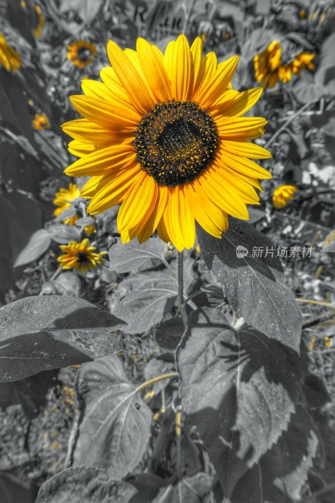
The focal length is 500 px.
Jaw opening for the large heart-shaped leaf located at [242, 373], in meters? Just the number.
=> 0.114
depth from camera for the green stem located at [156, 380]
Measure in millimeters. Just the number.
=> 473
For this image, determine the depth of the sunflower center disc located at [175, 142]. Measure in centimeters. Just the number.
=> 35.6
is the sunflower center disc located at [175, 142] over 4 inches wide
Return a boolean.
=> false
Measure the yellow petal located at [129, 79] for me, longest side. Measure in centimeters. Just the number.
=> 5.1
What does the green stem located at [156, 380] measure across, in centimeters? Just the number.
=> 0.4
